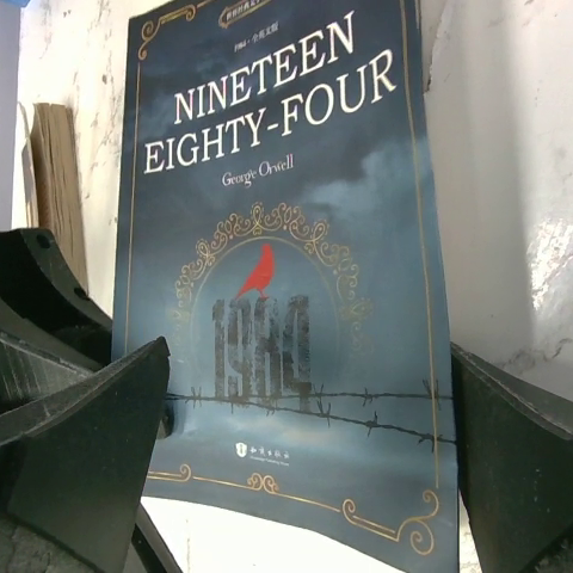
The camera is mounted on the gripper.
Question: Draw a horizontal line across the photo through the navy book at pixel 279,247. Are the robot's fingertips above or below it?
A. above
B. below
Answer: B

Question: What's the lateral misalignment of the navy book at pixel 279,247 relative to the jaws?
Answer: Left by 0.7 cm.

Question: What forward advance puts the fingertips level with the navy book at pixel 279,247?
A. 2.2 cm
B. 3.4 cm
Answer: B

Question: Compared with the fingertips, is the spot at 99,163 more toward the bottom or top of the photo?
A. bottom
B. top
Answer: B

